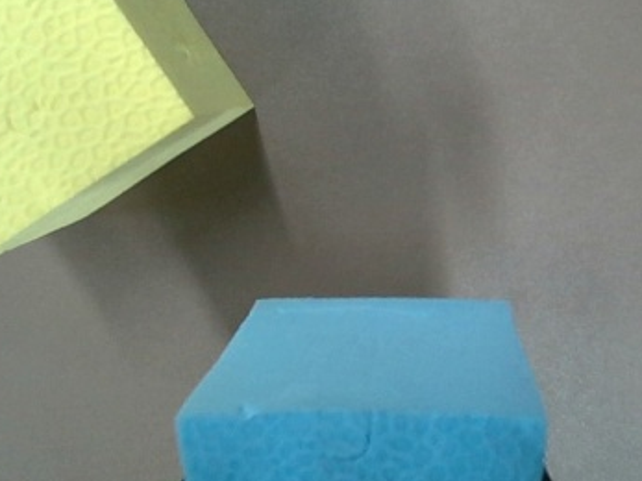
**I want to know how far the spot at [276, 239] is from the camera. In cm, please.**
The depth is 21.8 cm.

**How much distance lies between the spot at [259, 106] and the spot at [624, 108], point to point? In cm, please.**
It's about 10.6 cm.

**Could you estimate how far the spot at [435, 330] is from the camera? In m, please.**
That's 0.148 m.

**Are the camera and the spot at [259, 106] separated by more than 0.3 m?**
no

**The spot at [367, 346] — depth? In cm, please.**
Roughly 13.9 cm from the viewpoint.

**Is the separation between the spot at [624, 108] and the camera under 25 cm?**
yes

